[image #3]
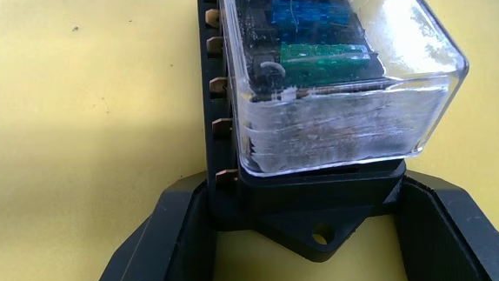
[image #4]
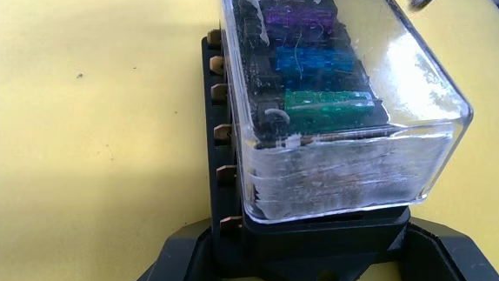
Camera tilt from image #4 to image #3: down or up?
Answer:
down
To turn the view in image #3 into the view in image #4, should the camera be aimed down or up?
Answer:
up
